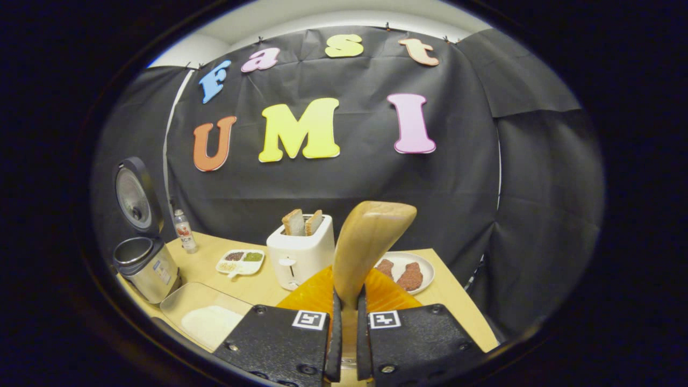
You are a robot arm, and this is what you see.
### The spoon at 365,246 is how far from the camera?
It's roughly 8 cm from the lens.

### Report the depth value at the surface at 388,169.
Around 64 cm.

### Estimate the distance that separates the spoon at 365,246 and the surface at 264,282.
That's roughly 45 cm.

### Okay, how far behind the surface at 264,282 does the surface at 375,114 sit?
The gap is 23 cm.

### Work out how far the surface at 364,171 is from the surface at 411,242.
Best guess: 39 cm.

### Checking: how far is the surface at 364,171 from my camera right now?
It's roughly 65 cm from the lens.

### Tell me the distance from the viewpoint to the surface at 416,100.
Close to 58 cm.

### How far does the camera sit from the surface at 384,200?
Around 66 cm.

